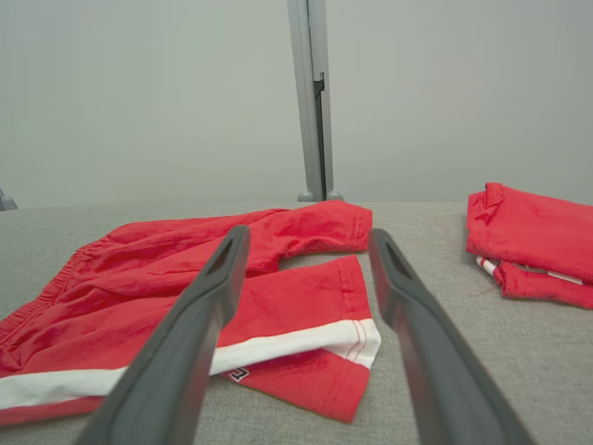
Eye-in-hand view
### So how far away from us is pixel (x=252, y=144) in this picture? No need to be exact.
70 cm.

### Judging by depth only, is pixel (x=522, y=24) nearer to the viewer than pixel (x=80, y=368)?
No.

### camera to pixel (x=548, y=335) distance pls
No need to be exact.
20 cm.

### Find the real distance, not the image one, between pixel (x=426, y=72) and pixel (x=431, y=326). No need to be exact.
61 cm.

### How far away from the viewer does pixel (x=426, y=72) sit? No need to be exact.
55 cm.

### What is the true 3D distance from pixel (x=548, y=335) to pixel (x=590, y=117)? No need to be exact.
57 cm.

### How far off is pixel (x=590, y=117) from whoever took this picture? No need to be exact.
52 cm.

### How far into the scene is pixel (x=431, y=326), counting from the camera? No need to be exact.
7 cm.

